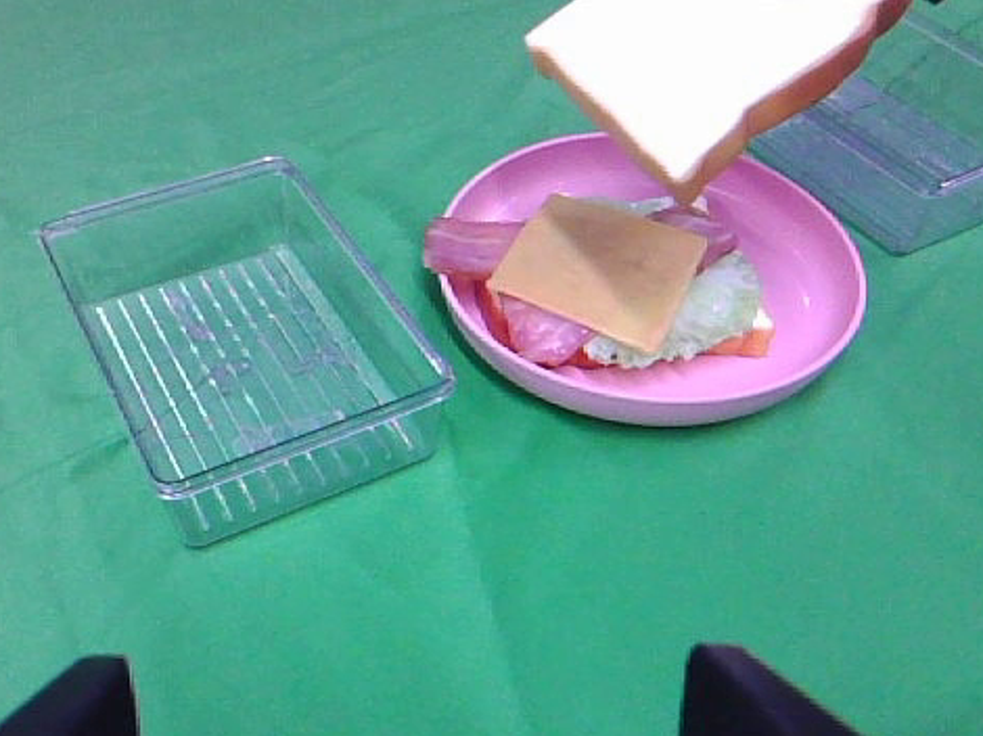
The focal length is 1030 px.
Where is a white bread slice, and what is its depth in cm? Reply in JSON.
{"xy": [684, 78], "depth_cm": 38.1}
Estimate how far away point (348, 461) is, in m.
0.44
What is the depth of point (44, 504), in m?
0.45
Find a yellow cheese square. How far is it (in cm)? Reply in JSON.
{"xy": [609, 268], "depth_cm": 49.0}
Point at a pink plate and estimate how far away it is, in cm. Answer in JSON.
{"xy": [799, 247], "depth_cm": 54.3}
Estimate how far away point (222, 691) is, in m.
0.39
